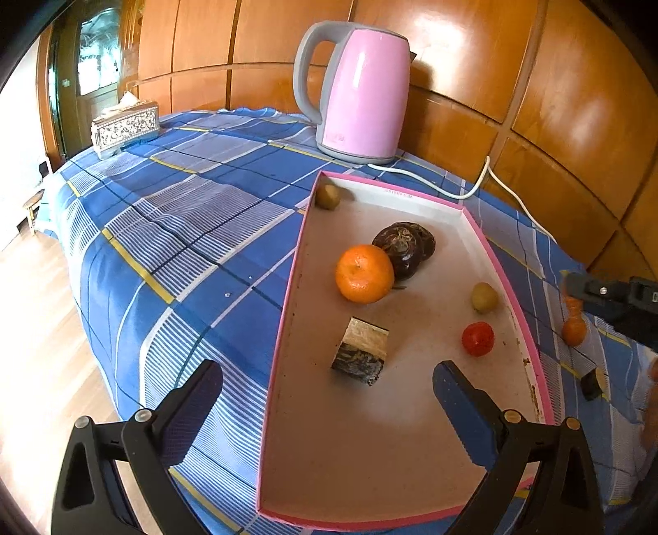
Input: Is the breadth of the brown block smaller than 4 centimetres?
[A] Yes
[B] No
Output: [A]
Input: For the pink kettle and the red tomato, which is farther from the camera?
[A] the pink kettle
[B] the red tomato
Output: [A]
Input: Work out whether the brown block or the dark fruit is the more distant one.
[A] the brown block
[B] the dark fruit
Output: [B]
